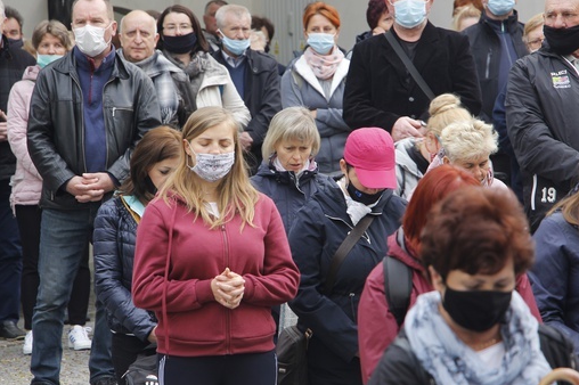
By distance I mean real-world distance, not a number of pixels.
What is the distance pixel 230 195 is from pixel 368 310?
2.33 meters

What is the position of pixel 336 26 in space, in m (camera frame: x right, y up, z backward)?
(0.39, 1.36, -20.80)

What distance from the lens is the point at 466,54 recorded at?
17218 mm

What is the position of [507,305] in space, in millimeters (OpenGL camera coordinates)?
(574, -298, -6684)

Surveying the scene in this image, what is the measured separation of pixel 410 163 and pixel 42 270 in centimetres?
287

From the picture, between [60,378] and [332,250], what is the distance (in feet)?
22.4

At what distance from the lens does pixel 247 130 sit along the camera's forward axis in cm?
1906

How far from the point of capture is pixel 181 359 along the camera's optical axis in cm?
1052

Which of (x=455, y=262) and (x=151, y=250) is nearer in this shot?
(x=455, y=262)

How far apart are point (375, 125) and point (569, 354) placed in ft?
31.9

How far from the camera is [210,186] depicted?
10922 mm

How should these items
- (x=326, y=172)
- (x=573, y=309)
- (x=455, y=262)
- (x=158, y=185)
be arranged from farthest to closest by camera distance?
1. (x=326, y=172)
2. (x=158, y=185)
3. (x=573, y=309)
4. (x=455, y=262)

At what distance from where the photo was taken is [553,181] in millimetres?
14876

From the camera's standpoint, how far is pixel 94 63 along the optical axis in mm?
15827

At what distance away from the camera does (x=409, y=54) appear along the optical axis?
677 inches

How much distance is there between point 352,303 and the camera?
10868 millimetres

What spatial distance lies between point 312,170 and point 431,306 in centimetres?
761

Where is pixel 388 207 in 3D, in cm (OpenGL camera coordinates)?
(43, -7, -1101)

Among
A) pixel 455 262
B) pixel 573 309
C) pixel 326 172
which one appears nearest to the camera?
pixel 455 262

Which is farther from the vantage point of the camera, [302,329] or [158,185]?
[158,185]

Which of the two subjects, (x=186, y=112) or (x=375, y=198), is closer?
(x=375, y=198)

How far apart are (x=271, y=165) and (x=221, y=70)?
15.0 ft

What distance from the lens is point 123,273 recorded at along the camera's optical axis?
536 inches
